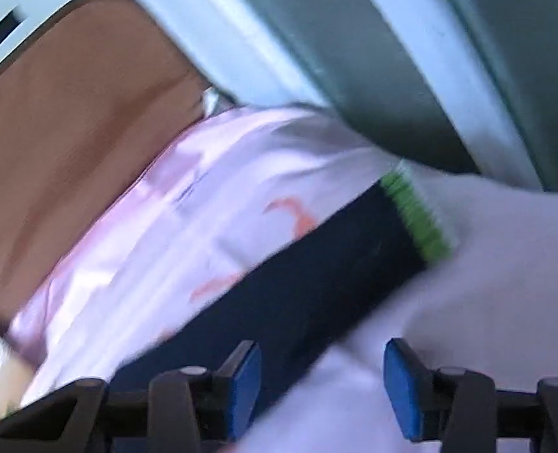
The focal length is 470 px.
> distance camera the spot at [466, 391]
8 centimeters
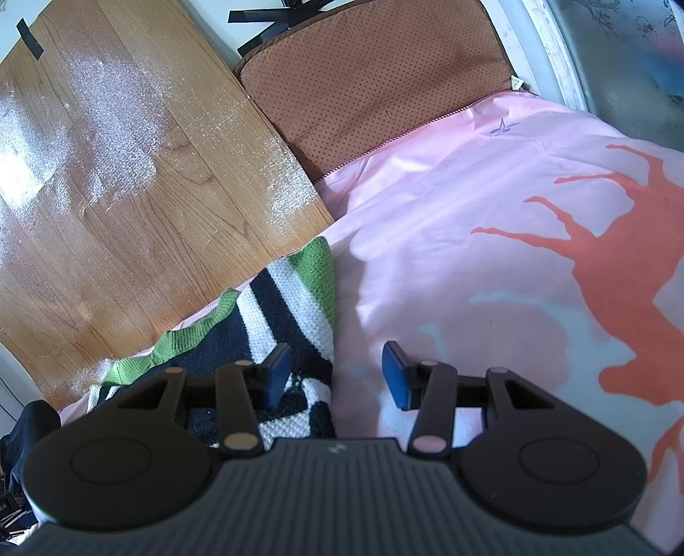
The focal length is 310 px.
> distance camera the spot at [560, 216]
18 centimeters
